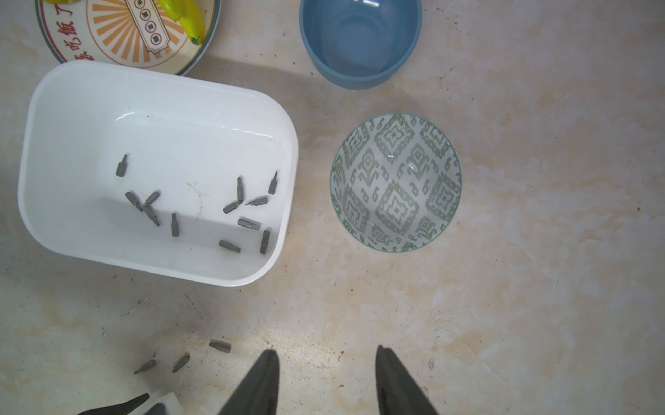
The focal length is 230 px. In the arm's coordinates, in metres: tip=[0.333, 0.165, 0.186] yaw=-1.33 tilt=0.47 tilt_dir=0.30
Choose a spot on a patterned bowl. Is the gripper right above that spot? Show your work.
Patterned bowl: pixel (396, 183)
Spot straight below the gripper: (338, 266)
Offset right in the image ~ 0.063 m
Offset up in the image ~ 0.088 m
Image right, in the arm's axes = (cos(yaw), sin(yaw)) = (cos(-1.33), sin(-1.33)) = (0.238, -0.971)
Image up, in the arm's axes = (-sin(yaw), cos(yaw)) = (0.971, 0.238)
Move = offset right * image right + offset up * image up = 0.063 * (0.238, -0.971) + 0.088 * (0.971, 0.238) = (0.100, -0.040) m
New position = tip + move = (0.333, 0.165) + (0.100, -0.040) = (0.433, 0.125) m
Distance to move = sqrt(0.100**2 + (-0.040)**2) = 0.108 m
Lined up (within 0.02 m)? 0.108 >= 0.02, so no
